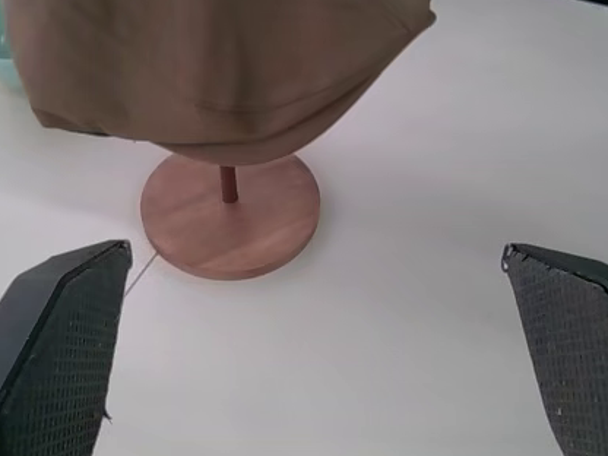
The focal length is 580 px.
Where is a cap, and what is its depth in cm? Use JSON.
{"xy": [214, 10], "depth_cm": 24.5}
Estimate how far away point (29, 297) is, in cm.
7.3
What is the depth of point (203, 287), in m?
0.399
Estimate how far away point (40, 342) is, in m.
0.067
